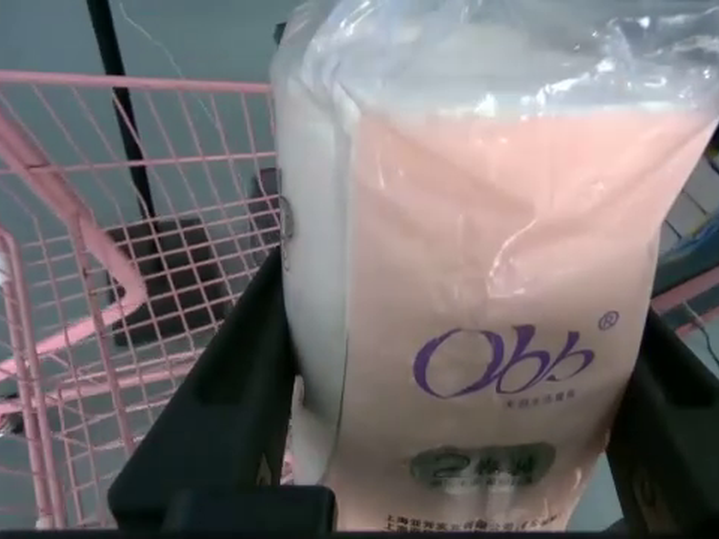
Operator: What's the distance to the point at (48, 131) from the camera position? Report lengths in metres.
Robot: 1.30 m
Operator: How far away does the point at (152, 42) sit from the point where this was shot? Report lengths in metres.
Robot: 1.56 m
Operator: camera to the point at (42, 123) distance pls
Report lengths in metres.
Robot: 1.30 m
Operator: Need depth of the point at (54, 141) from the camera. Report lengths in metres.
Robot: 1.29 m
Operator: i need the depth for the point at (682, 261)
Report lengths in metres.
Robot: 0.82 m
